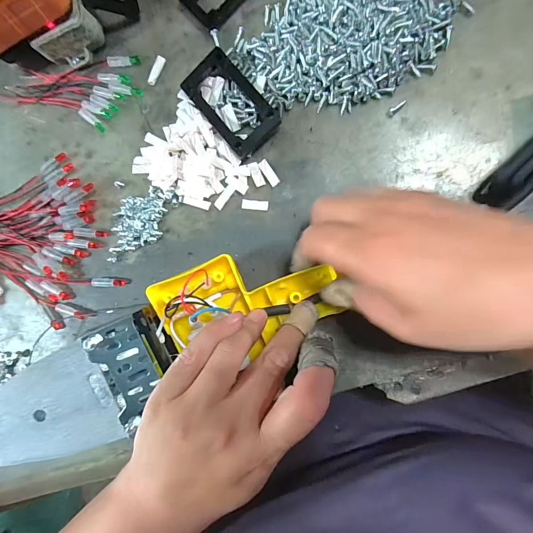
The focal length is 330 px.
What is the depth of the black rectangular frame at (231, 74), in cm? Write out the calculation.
Edge pixels: (196, 66), (266, 142)
Real size ≈ 7.6 cm
Apparent size = √((266 - 196)² + (142 - 66)²) = 103 px
Depth = focal length × real size / apparent size = 330 × 7.6 / 103 = 24.3 cm
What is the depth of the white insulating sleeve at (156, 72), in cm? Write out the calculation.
Edge pixels: (162, 56), (149, 85)
Real size ≈ 2.5 cm
Apparent size = √((162 - 149)² + (85 - 56)²) = 32 px
Depth = focal length × real size / apparent size = 330 × 2.5 / 32 = 25.8 cm
